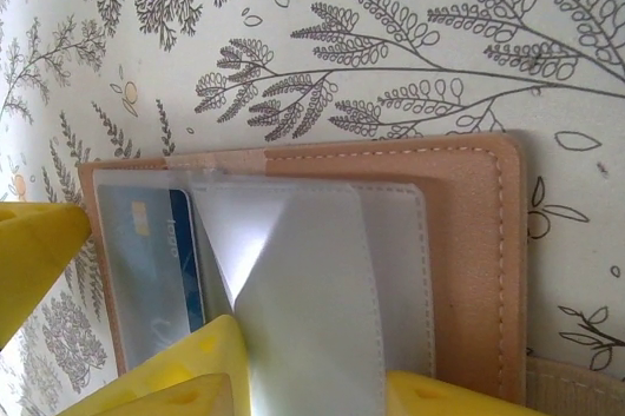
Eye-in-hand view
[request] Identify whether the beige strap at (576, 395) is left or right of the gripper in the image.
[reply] To line up with the beige strap at (576, 395), the gripper must shift right.
